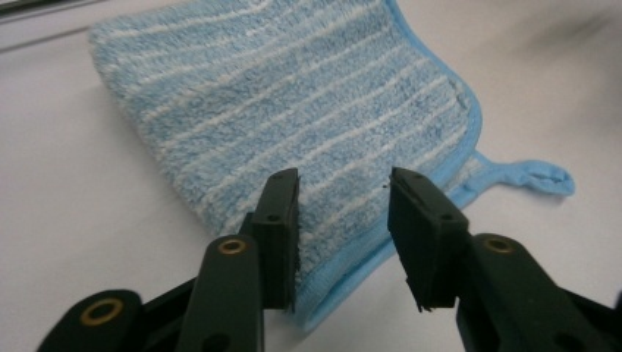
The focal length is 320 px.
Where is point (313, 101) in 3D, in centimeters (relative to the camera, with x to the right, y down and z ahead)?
(0.2, -3.5, 15.2)

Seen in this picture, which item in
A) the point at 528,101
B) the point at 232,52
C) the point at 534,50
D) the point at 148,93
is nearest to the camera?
the point at 148,93

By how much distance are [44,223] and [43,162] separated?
0.03 meters

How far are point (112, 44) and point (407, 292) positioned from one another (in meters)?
0.16

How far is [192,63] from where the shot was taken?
14.1 cm

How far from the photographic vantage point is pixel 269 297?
7.5 cm

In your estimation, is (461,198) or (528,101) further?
(528,101)

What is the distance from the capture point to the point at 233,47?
15.1 centimetres

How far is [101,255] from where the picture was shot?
11.6cm

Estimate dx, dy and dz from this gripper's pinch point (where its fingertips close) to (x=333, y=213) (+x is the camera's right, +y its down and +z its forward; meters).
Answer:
(-0.002, 0.007, 0.005)

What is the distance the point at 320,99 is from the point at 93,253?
114 mm

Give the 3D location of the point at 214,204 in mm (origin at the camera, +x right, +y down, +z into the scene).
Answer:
(-30, 9, 101)

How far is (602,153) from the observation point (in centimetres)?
18.4

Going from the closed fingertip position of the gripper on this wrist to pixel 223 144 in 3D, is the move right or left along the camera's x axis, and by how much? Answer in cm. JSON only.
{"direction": "left", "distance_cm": 4.7}

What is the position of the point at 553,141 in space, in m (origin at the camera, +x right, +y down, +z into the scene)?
(0.141, -0.020, 0.182)

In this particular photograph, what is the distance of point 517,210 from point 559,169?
37 millimetres

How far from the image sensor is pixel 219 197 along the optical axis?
104 millimetres

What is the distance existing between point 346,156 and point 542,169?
11.0cm

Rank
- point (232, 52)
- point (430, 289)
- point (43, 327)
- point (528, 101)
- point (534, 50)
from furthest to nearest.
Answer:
point (534, 50), point (528, 101), point (232, 52), point (43, 327), point (430, 289)

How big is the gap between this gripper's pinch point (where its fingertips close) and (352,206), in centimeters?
0.9

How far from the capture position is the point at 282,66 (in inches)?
6.04

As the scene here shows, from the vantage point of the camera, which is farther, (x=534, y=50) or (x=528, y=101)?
(x=534, y=50)

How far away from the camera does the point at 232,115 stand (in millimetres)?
139

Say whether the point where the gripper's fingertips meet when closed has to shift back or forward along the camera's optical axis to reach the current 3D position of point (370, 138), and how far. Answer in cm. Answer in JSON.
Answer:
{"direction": "forward", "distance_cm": 3.6}

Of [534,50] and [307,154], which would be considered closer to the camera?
[307,154]

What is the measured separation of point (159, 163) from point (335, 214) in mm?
74

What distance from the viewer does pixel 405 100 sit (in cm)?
16.3
